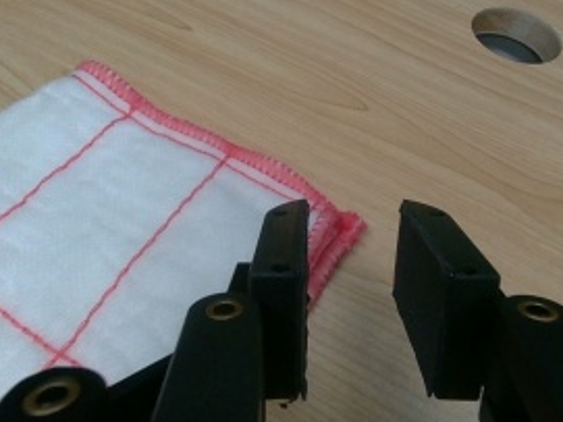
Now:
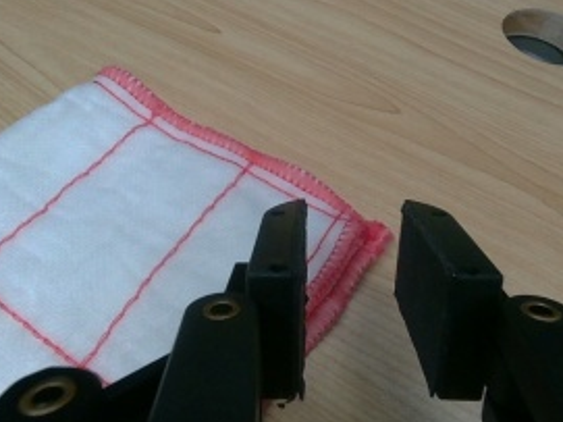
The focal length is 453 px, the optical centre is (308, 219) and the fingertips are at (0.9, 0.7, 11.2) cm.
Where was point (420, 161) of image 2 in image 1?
[388, 156]
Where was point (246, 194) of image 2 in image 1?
[223, 186]
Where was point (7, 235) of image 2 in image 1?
out of view
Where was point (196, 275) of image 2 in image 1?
[173, 264]
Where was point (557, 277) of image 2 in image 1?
[517, 271]
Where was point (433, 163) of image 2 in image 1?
[399, 158]
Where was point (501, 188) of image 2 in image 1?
[465, 183]
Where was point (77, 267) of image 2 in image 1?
[56, 257]
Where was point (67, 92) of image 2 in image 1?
[45, 86]
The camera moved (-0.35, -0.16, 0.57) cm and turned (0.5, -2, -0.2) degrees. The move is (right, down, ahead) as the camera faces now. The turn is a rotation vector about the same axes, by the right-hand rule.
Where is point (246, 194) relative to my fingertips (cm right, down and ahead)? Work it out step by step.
Same point in image 1: (223, 186)
Lens distortion: small
Without the rotation = (223, 186) rotated by (-0.5, 2, 0.2) degrees = (239, 190)
Parallax in x = 239 − 246 = -7 px, too small to triangulate
Estimated depth ≈ 16.8 cm
Right of the camera = (x − centre x) × depth / focal length = (246 − 308) × 16.8 / 453 = -2.3 cm
Down from the camera = (y − centre y) × depth / focal length = (194 − 219) × 16.8 / 453 = -0.9 cm
From the fingertips = (right, down, depth) − fingertips = (-2.3, -0.9, 16.8) − (0.9, 0.7, 11.2) = (-3.2, -1.6, 5.6) cm
Would closing now pinch that exact spot? no
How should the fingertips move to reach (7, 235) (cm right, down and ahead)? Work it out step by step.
Same point in image 1: out of view, so can't triangulate
Estimated depth ≈ 15.3 cm
Right of the camera = (x − centre x) × depth / focal length = (7 − 308) × 15.3 / 453 = -10.2 cm
Down from the camera = (y − centre y) × depth / focal length = (235 − 219) × 15.3 / 453 = 0.5 cm
From the fingertips = (right, down, depth) − fingertips = (-10.2, 0.5, 15.3) − (0.9, 0.7, 11.2) = (-11.1, -0.2, 4.1) cm
Would closing now pinch that exact spot? no
